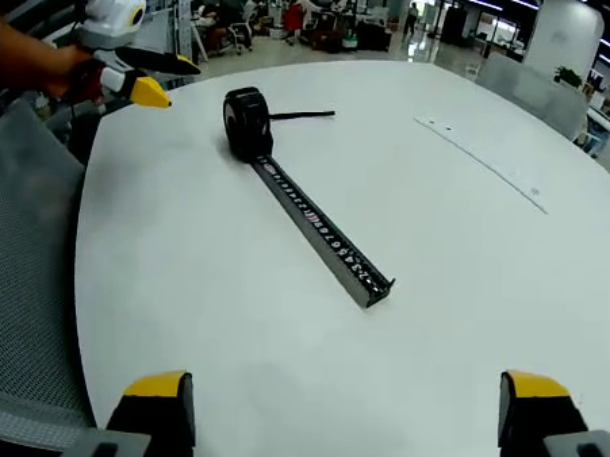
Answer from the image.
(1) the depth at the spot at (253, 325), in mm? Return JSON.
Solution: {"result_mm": 213}
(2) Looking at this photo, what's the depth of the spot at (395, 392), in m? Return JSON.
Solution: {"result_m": 0.173}
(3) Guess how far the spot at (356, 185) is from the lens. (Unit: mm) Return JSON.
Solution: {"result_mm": 336}
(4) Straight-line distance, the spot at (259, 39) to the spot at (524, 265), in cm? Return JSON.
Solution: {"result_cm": 585.5}
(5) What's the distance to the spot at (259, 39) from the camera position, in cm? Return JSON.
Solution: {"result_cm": 462.8}
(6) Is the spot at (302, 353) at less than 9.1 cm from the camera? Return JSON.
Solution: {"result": false}
